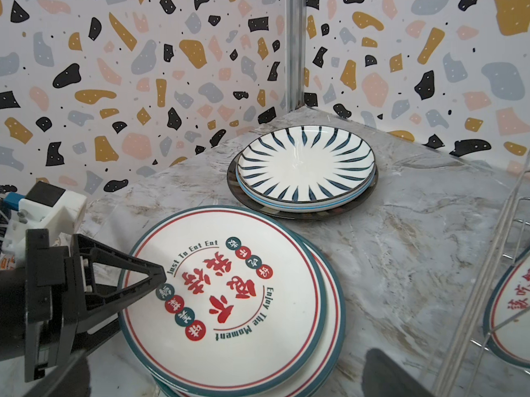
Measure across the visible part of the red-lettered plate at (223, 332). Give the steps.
True size ~ 18.8 cm
Opposite edges: (209, 396), (240, 208)
Size in pixels = sqrt((240 - 209)**2 + (396 - 208)**2) = 191 px
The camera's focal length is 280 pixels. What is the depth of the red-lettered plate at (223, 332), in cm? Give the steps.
Distance = focal length * true size / size in pixels = 280 * 18.8 / 191 = 27.6 cm
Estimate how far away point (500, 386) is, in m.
0.218
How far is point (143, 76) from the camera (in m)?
0.522
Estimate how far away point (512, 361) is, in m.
0.186
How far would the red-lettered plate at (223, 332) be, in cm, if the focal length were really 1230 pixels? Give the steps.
Distance = focal length * true size / size in pixels = 1230 * 18.8 / 191 = 121.1 cm
